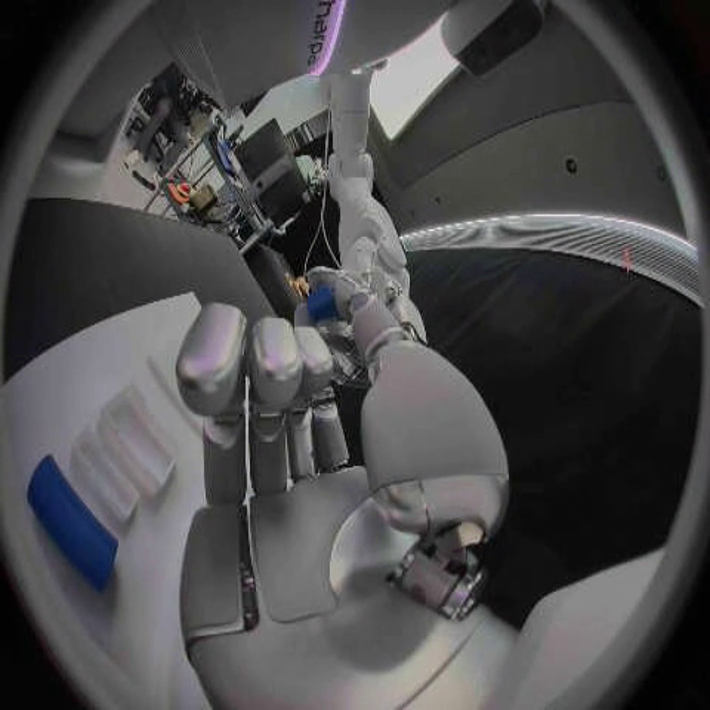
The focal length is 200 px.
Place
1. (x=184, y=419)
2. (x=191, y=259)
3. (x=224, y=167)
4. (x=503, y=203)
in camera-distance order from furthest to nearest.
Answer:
(x=503, y=203) → (x=224, y=167) → (x=191, y=259) → (x=184, y=419)

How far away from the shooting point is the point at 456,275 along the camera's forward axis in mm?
1540

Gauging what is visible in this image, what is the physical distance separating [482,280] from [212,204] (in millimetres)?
1932

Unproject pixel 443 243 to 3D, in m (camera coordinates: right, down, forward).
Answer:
(1.054, -1.002, 1.983)

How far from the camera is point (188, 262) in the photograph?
292mm

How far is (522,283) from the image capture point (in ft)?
3.22

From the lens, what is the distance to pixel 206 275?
0.34 metres

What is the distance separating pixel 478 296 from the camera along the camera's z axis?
3.971 feet

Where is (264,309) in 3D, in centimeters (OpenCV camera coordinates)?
(-27.7, -11.5, 61.0)

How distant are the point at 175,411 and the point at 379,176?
2878 millimetres

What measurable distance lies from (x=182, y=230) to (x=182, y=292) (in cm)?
16.6

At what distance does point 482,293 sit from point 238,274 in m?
1.44

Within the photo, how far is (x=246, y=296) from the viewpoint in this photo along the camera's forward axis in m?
0.51

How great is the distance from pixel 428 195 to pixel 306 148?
67.02 inches

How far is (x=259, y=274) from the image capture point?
122.1cm

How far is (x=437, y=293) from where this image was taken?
1.58 metres

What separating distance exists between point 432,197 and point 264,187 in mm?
1620

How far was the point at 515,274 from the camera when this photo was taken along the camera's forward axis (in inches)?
41.96

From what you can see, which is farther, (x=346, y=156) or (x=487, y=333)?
(x=487, y=333)

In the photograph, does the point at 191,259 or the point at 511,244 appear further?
the point at 511,244

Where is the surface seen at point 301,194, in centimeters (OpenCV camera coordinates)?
(-29.6, -78.4, 106.1)

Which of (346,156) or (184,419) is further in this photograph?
(346,156)

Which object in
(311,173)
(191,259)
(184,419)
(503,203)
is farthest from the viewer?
(311,173)
